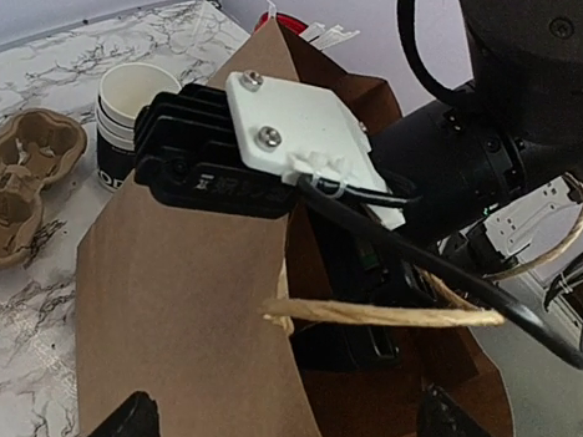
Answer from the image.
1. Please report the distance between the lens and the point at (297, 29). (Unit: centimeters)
about 60.5cm
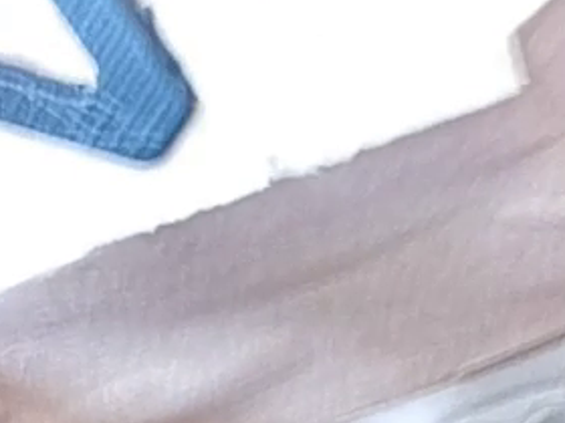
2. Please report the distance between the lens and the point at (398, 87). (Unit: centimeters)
about 10.7cm
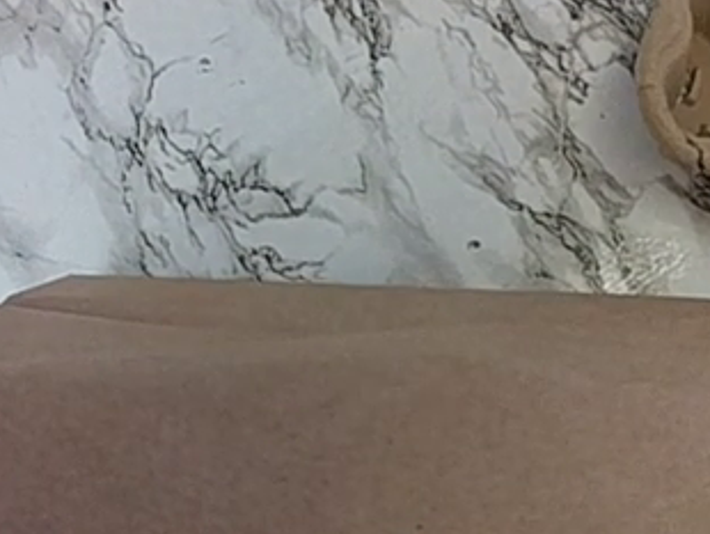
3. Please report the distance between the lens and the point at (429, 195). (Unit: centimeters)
about 33.1cm
